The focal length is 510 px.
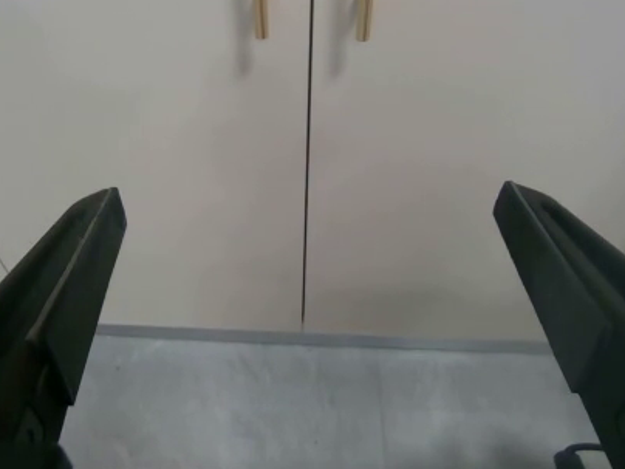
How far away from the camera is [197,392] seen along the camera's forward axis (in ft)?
2.36

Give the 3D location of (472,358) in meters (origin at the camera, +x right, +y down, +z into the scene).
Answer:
(0.238, 0.184, 0.777)

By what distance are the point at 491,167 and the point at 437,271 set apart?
0.15 metres

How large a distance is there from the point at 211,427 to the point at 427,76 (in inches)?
21.08

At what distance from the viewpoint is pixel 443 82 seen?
42.3cm

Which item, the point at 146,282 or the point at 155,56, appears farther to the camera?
the point at 146,282

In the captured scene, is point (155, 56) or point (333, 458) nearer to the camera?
point (155, 56)

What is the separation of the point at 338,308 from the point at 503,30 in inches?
14.23

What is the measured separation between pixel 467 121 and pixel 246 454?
0.51 meters

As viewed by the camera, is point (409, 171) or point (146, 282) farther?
point (146, 282)

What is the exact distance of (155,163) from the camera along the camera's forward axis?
0.48 metres

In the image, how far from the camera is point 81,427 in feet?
2.24

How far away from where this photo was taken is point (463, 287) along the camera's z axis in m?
0.60

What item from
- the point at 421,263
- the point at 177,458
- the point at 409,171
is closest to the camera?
the point at 409,171

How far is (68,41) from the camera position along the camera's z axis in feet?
1.31

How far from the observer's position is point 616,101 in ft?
1.43

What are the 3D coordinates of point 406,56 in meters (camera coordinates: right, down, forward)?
(0.074, -0.143, 0.407)

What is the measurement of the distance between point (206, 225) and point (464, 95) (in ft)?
0.93

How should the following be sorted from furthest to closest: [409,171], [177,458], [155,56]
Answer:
[177,458]
[409,171]
[155,56]

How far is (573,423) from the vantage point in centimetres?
72.5

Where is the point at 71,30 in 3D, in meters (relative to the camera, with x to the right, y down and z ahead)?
(-0.196, -0.167, 0.393)

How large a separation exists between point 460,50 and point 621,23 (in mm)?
117

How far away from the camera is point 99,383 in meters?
0.72
